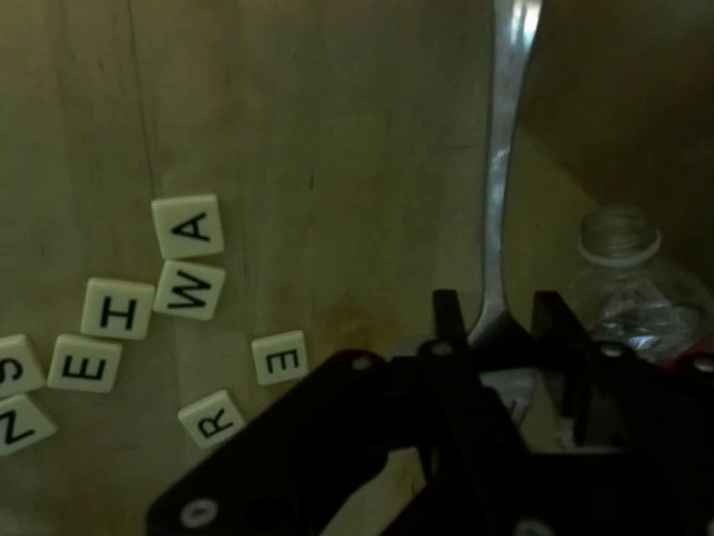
Say the depth of the surface at [100, 267]. Round it. Don't use digits. -> seventeen centimetres
Work out how far the surface at [66, 39] is from the camera's viewpoint. Round it. Don't use digits. -> fourteen centimetres
Now find how far the surface at [513, 101] is from the surface at [494, 136]. Round it. Don't use digits. -> one centimetre
